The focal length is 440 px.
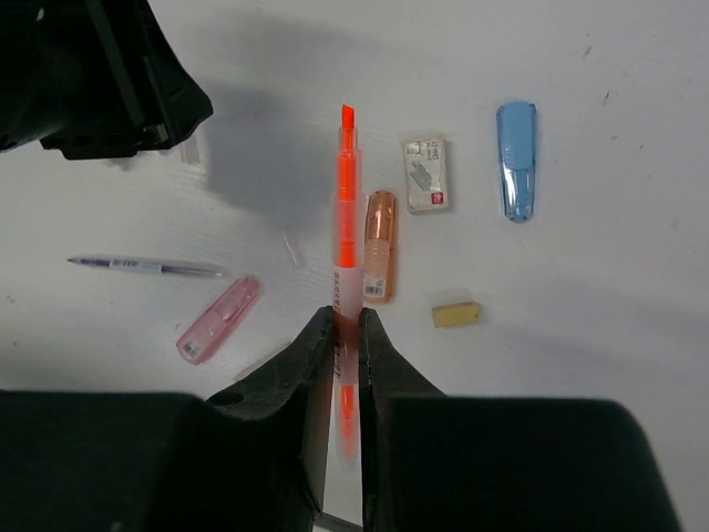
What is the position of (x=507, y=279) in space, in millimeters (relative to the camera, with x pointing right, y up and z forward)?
(107, -13, 324)

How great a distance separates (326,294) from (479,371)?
132mm

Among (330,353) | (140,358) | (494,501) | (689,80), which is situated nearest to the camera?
(494,501)

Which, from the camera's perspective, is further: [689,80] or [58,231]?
[58,231]

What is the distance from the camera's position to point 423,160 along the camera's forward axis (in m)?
0.315

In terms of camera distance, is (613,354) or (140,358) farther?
(140,358)

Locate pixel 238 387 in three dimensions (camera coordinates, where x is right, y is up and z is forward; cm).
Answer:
(-2.4, -2.4, 8.2)

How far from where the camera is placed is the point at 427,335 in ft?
1.097

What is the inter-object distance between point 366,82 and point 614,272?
233mm

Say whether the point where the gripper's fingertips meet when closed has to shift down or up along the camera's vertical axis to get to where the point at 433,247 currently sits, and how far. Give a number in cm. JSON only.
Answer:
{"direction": "up", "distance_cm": 3.1}

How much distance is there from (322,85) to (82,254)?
0.253m

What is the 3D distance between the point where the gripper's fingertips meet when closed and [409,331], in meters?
0.195

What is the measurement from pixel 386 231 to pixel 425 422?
0.296m

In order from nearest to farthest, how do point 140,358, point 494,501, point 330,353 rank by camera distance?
point 494,501 → point 330,353 → point 140,358

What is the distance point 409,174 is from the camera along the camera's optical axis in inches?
12.52

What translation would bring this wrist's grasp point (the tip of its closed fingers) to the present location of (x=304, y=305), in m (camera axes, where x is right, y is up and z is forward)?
(-0.042, -0.015, 0.199)

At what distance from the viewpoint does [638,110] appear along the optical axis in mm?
308

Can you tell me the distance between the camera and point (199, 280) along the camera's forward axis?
36.0 cm

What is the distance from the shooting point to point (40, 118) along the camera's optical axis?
0.622 feet

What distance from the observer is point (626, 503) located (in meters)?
0.029

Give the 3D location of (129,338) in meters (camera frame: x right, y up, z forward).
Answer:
(-0.203, -0.065, 0.372)

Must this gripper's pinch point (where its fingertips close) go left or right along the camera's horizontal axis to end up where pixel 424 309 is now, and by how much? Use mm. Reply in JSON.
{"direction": "right", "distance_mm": 52}

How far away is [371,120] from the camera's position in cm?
33.5

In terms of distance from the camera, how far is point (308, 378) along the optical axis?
8.6 cm

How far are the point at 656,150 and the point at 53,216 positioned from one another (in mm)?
488

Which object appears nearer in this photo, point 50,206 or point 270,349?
point 270,349

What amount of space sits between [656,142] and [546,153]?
7.5 centimetres
